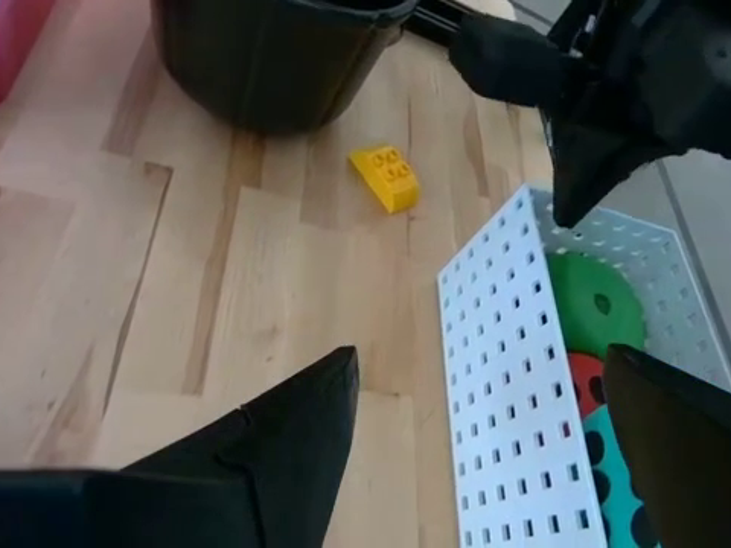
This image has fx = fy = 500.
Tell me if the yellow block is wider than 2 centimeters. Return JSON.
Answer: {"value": true}
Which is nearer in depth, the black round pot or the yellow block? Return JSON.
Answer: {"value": "black round pot"}
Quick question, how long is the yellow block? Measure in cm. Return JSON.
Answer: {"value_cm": 6}
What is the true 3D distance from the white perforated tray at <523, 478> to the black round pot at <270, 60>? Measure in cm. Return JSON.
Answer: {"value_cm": 29}
